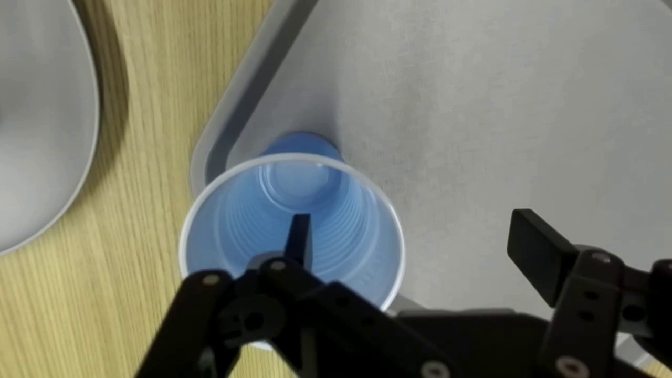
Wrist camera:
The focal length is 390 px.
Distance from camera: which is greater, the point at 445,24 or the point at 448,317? It's the point at 445,24.
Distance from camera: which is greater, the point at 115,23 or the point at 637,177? It's the point at 637,177.
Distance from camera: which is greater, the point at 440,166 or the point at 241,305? It's the point at 440,166.
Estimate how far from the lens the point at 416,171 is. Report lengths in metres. Its depth is about 0.275 m.
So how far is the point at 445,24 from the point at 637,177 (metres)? It's about 0.187 m.
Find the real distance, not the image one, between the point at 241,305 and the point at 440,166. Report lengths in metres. I'd say 0.198 m.
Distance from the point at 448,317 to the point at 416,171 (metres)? The distance is about 0.186 m.
